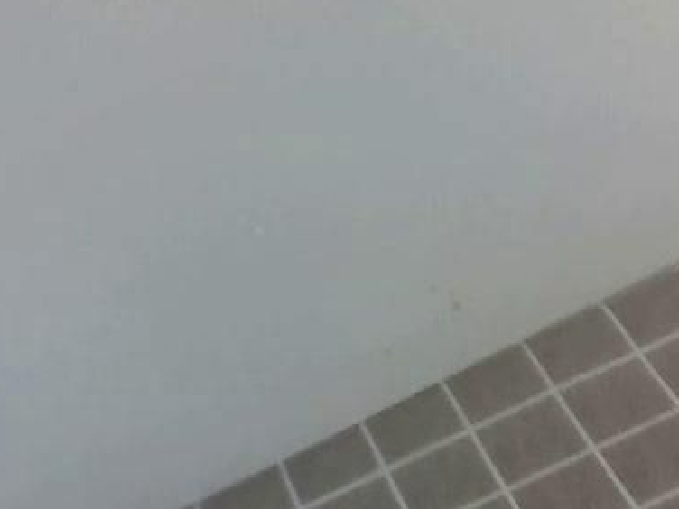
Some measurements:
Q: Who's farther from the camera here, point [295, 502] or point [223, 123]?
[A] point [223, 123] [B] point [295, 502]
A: [B] point [295, 502]
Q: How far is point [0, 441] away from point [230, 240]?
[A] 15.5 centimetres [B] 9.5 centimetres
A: [A] 15.5 centimetres
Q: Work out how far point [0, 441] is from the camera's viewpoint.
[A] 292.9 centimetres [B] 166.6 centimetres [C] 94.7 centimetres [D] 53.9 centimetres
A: [D] 53.9 centimetres
